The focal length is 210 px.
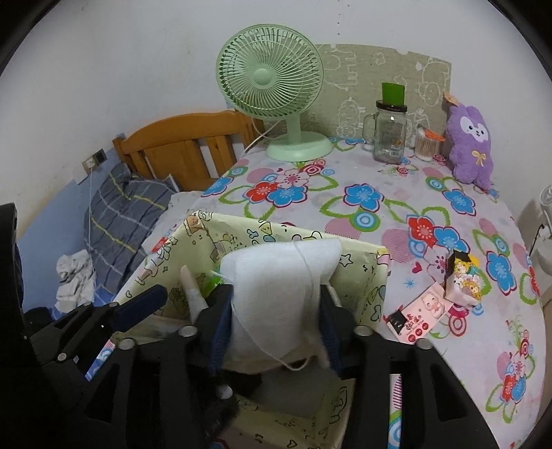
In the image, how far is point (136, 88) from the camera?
63.1 centimetres

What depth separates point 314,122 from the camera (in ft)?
1.819

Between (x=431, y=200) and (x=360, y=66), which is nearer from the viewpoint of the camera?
(x=431, y=200)

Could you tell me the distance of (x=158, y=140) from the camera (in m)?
0.781

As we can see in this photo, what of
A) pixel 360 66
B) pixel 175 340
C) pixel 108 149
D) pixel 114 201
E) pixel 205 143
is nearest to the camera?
pixel 175 340

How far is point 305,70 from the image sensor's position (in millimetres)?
291

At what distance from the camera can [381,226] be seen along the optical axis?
29.1 centimetres

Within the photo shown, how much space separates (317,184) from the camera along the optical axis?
0.391 m

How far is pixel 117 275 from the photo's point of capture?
2.143ft

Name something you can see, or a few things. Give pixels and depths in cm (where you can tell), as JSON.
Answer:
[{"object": "cartoon carton", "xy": [462, 276]}, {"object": "pink packet", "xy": [421, 314], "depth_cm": 17.8}, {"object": "puffy white cloth", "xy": [276, 294], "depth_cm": 10.2}]

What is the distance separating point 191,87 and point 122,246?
65.6 centimetres

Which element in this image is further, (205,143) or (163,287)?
(205,143)

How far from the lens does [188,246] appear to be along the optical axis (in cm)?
21.1

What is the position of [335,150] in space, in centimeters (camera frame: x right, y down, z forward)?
(15.6, -21.9, 49.3)

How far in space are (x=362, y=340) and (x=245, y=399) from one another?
0.131 meters

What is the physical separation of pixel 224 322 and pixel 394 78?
0.613 metres

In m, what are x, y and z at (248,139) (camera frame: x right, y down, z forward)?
(-0.082, -0.313, 0.631)

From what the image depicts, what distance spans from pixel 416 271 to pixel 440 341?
9.7cm
